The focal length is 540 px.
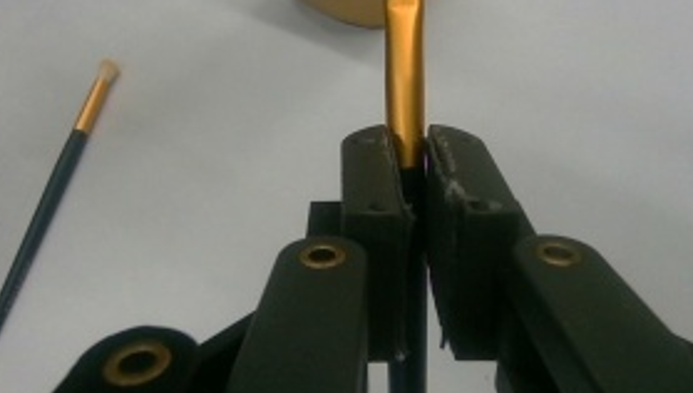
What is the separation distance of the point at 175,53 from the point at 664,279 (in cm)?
26.3

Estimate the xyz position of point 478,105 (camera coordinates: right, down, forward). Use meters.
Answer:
(0.059, -0.040, 0.238)

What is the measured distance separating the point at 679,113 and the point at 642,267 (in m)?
0.072

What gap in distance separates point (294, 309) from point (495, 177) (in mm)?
41

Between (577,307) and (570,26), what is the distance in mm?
223

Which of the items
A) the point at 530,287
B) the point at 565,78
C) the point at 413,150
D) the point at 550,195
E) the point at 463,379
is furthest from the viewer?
the point at 565,78

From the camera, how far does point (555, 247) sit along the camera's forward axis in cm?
7.5

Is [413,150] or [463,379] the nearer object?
[413,150]

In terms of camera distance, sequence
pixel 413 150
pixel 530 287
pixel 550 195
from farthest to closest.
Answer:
pixel 550 195 > pixel 413 150 > pixel 530 287

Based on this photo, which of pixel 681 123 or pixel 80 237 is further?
pixel 80 237

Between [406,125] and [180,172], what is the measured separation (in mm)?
184

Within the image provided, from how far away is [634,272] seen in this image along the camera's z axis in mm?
186

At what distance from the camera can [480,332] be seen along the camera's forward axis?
8.3 cm

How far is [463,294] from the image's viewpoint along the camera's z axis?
3.18 inches

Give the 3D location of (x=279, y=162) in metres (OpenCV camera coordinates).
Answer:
(-0.030, -0.015, 0.247)

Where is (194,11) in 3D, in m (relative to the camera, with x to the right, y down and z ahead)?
(-0.089, -0.109, 0.320)

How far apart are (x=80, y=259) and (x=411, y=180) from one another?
0.652 feet

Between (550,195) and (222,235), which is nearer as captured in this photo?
(550,195)

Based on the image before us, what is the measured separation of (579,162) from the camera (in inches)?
8.35

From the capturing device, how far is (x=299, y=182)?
0.240 meters

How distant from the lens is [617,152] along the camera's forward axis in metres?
0.210

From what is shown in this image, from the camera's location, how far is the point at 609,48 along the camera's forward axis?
0.778 feet

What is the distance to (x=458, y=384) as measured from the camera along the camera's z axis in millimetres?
182
